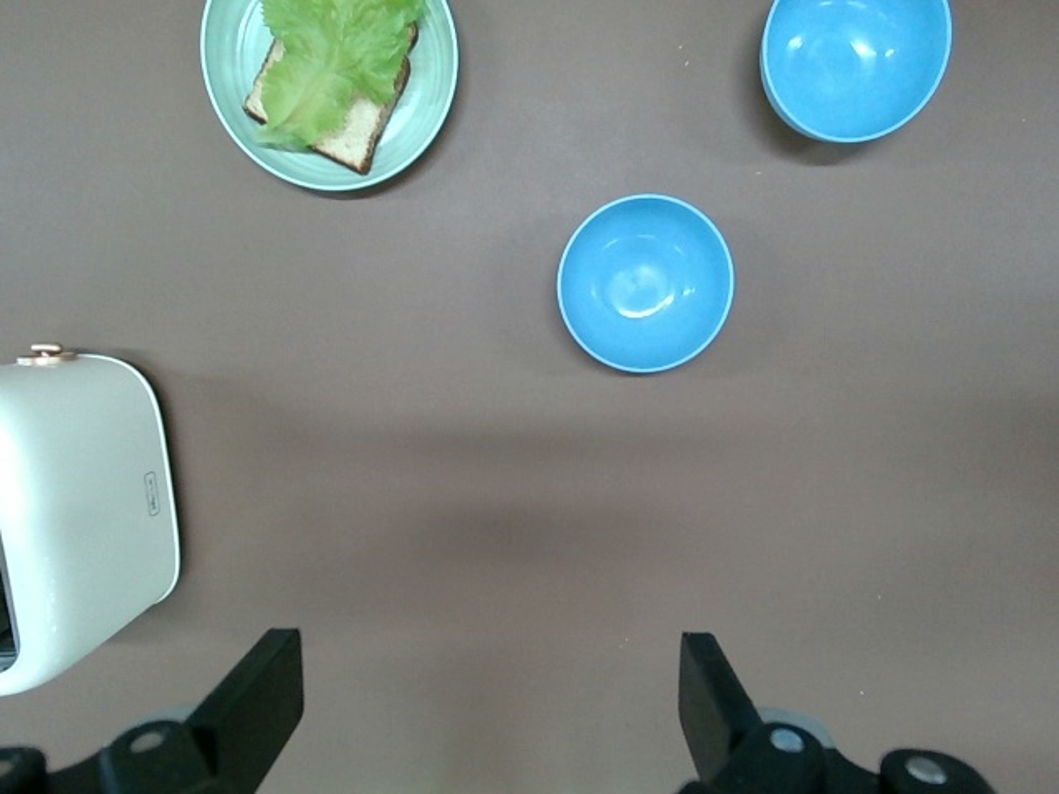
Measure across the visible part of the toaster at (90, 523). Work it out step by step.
Actual size ≈ 23.2 cm
Opposite edges: (90, 354), (90, 650)
Apparent size = 650 − 354 = 296 px
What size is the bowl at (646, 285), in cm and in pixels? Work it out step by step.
Actual size ≈ 13.7 cm
Opposite edges: (646, 194), (646, 373)
Apparent size = 373 − 194 = 179 px
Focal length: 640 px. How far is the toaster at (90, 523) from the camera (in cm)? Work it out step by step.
Distance from the camera = focal length × actual size ÷ apparent size = 640 × 23.2 ÷ 296 = 50.2 cm
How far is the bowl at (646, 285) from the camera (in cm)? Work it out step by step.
Distance from the camera = focal length × actual size ÷ apparent size = 640 × 13.7 ÷ 179 = 49.0 cm
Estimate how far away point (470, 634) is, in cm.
59.6
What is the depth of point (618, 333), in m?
0.529
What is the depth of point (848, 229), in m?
0.525
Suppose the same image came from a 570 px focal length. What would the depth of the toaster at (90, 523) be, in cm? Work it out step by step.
Distance from the camera = focal length × actual size ÷ apparent size = 570 × 23.2 ÷ 296 = 44.7 cm
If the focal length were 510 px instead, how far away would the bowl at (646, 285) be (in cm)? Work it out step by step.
Distance from the camera = focal length × actual size ÷ apparent size = 510 × 13.7 ÷ 179 = 39.0 cm
